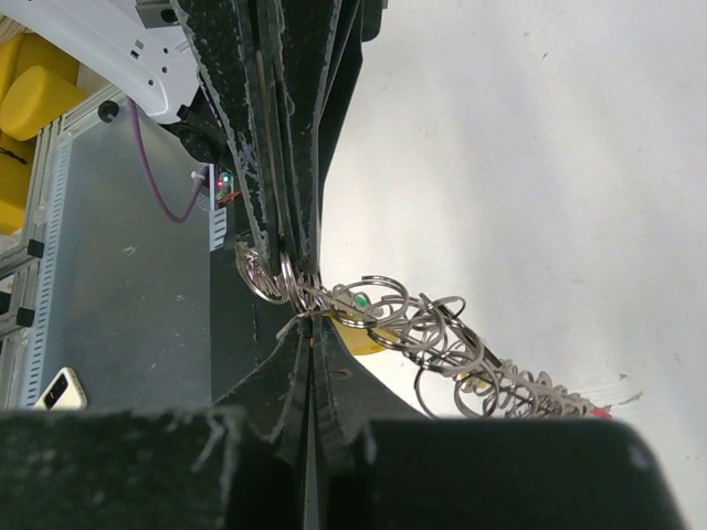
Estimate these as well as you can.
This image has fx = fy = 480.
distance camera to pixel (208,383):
20.8 in
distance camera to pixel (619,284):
15.0 in
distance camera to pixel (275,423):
2.7 in
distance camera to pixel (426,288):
17.7 in
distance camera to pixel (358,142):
21.3 in
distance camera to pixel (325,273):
19.9 in
